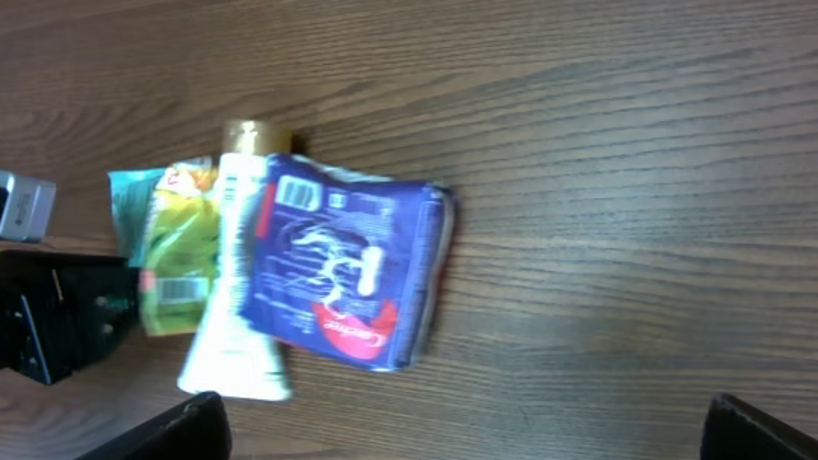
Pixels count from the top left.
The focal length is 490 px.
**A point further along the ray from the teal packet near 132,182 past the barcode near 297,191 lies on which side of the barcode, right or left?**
Right.

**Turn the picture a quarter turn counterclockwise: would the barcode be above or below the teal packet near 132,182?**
Above.

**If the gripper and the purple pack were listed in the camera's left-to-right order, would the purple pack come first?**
Yes.

